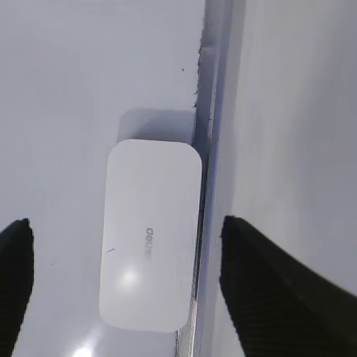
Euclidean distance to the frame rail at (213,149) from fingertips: 6 inches.
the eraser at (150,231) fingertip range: 5 inches.
